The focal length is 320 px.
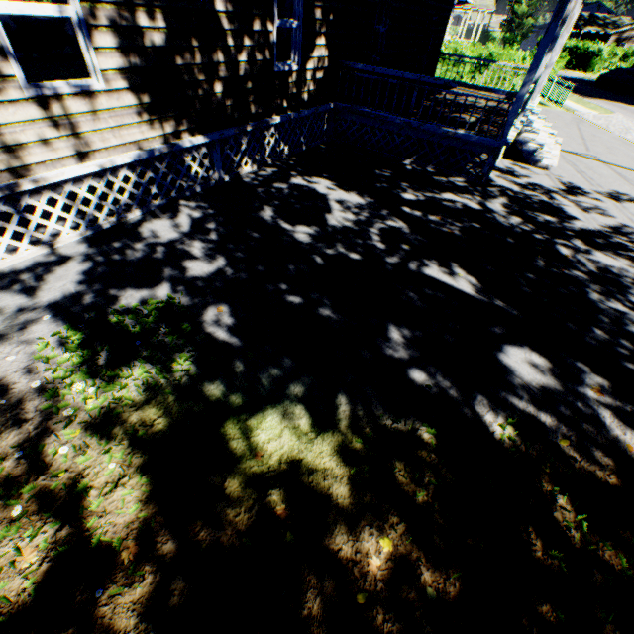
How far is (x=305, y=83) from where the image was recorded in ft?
26.9

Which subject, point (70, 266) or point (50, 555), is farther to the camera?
point (70, 266)

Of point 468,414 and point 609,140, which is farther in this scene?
point 609,140

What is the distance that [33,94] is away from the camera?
3986mm

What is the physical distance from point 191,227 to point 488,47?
83.2 feet

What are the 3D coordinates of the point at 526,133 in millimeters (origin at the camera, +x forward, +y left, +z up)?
(10305, -6811, 5973)

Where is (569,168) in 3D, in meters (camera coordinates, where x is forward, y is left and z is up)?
(10.60, -8.43, 4.95)

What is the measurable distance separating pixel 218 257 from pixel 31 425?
3.19 metres

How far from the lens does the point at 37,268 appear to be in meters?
4.61

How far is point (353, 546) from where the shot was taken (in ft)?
8.40

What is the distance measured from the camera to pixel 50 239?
4918 mm

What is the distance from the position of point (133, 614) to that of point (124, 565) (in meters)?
0.32

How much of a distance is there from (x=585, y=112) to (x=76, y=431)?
27.6 m

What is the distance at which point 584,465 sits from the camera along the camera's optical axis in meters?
3.23

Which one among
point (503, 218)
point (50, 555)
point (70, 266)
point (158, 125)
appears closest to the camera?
point (50, 555)

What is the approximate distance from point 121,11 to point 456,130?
24.9 feet

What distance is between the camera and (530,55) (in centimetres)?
2022

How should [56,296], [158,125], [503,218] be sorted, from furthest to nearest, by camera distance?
1. [503,218]
2. [158,125]
3. [56,296]

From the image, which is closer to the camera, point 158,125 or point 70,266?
point 70,266

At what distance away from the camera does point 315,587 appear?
236 cm

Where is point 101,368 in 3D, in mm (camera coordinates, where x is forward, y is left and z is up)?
(3439, 2338, -554)

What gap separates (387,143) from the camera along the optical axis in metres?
10.8

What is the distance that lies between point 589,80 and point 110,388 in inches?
2095
